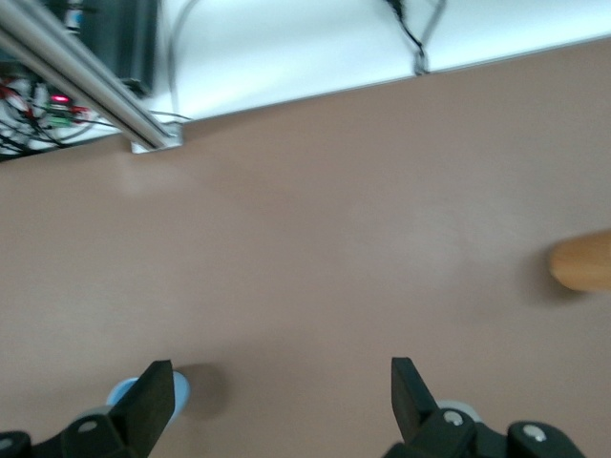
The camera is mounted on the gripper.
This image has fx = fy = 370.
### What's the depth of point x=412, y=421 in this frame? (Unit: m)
The camera sees point x=412, y=421 at a depth of 0.117 metres.

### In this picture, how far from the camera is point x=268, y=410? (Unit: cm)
In this image, the depth of point x=268, y=410 is roughly 54.3 centimetres.

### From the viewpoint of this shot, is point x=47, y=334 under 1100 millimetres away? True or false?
True.

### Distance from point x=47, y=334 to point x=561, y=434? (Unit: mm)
Taking depth into account, point x=561, y=434 and point x=47, y=334 are 698 millimetres apart.

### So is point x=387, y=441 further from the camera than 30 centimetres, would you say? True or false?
True.

